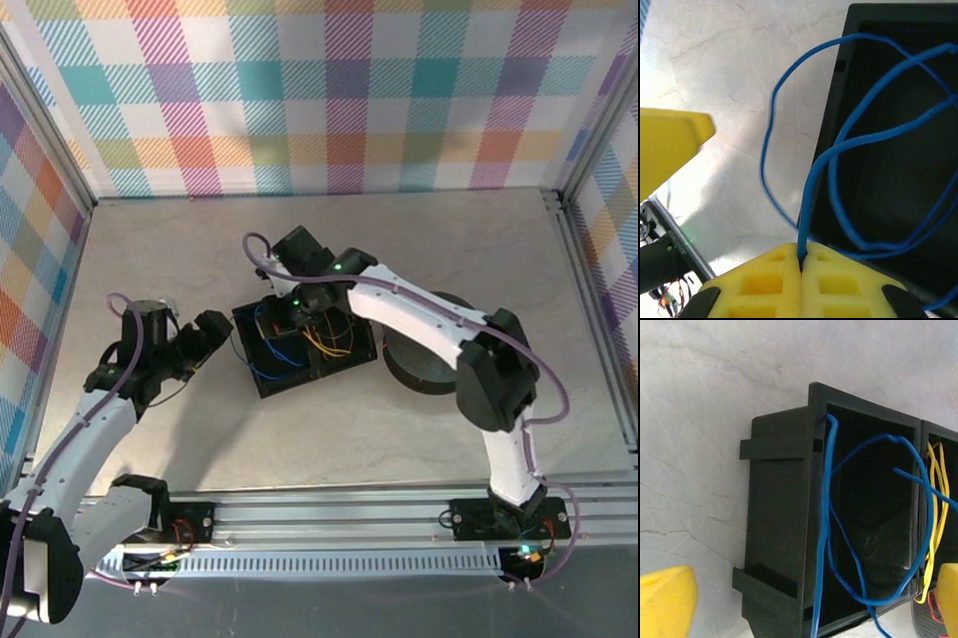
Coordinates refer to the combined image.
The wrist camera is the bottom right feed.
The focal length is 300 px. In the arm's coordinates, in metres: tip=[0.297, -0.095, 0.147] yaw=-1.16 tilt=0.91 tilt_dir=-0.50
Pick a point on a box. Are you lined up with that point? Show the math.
Box: at (780, 512)
Going straight down, the gripper lands at: (665, 533)
Offset right in the image ≈ 0.052 m
Offset up in the image ≈ 0.012 m
Image right, in the arm's axes = (cos(yaw), sin(yaw)) = (cos(-1.16), sin(-1.16)) = (0.399, -0.917)
Image up, in the arm's axes = (-sin(yaw), cos(yaw)) = (0.917, 0.399)
Move = offset right × image right + offset up × image up = 0.052 × (0.399, -0.917) + 0.012 × (0.917, 0.399) = (0.032, -0.043) m
Goal = tip + move = (0.297, -0.095) + (0.032, -0.043) = (0.329, -0.138) m
Distance to move = √(0.032² + (-0.043)²) = 0.054 m
Lined up (within 0.02 m)? 0.054 ≥ 0.02, so no
